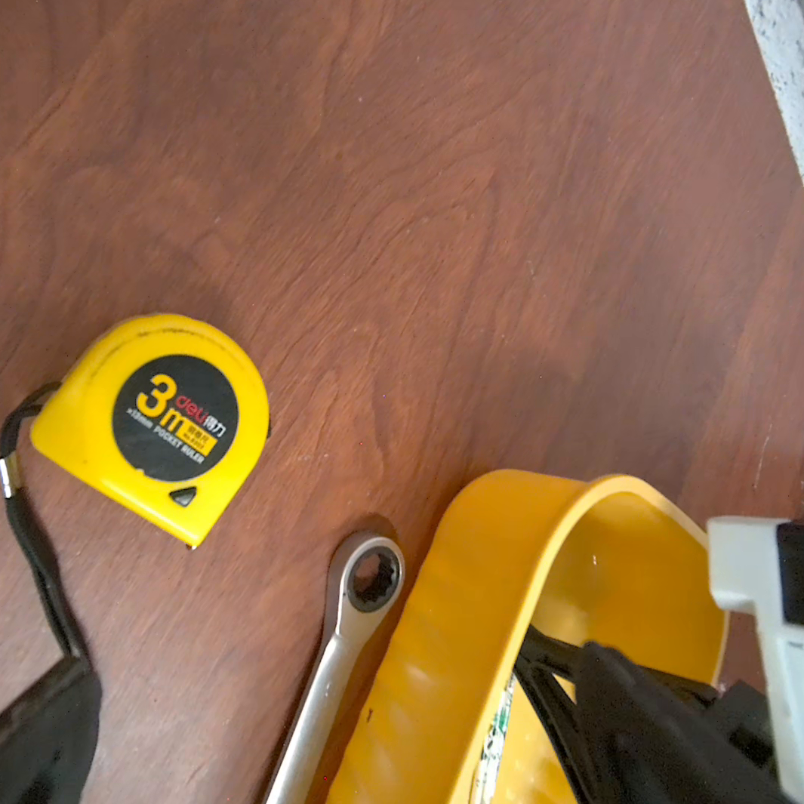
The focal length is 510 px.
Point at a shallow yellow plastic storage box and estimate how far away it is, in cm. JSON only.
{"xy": [583, 559], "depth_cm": 27.6}
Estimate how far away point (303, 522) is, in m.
0.20
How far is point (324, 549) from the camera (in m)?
0.20
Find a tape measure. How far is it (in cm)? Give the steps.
Location: (155, 417)
Edge pixels: (80, 359), (251, 470)
Size in the image = sqrt((251 - 80)**2 + (470 - 359)**2) = 204 px
Actual size ~ 5.6 cm
Depth = focal length * actual size / size in the image = 510 * 5.6 / 204 = 14.0 cm
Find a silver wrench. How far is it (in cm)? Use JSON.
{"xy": [366, 568], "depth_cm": 21.4}
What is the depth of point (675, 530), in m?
0.23
